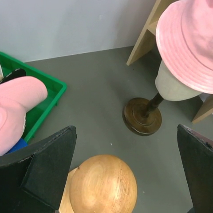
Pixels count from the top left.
What lateral offset do the fingertips have to make up to be aligned with the round-topped wooden knob stand at (102, 184)?
Answer:
left 38 millimetres
What lateral offset do the fingertips have to make up to be aligned with the pink cap at (5, 111)?
Answer:
left 254 millimetres
What lateral offset do the fingertips have to make up to be aligned with the pink bucket hat at (211, 44)?
Answer:
right 143 millimetres
From where this photo was taken, how far away is the round-topped wooden knob stand at (102, 184)?
Answer:
~288 millimetres
If we only count the gripper's forward direction, how far is the pink cap at (5, 111) from the fingertips?
Answer:
~141 millimetres
What is the depth value of the pink bucket hat at (211, 44)?
Answer:
~292 millimetres
